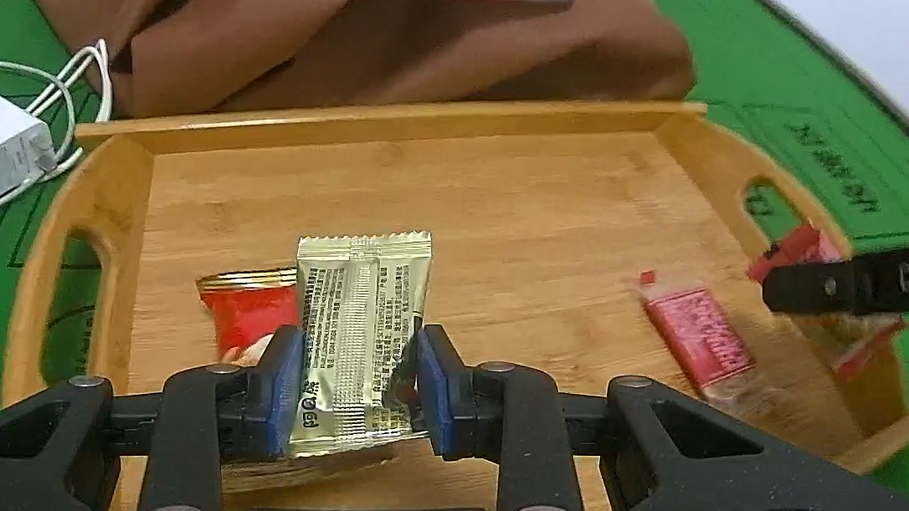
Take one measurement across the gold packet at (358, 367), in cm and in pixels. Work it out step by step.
True size ≈ 5.5 cm
Edge pixels: (355, 450), (365, 235)
Size in the image = sqrt((365 - 355)^2 + (450 - 235)^2) = 215 px
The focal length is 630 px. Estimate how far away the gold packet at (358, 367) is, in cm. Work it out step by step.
Depth = focal length * true size / size in the image = 630 * 5.5 / 215 = 16.1 cm
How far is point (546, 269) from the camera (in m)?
0.27
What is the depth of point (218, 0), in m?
0.30
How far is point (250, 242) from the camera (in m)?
0.27
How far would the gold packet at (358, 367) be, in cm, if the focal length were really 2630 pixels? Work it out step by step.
Depth = focal length * true size / size in the image = 2630 * 5.5 / 215 = 67.3 cm
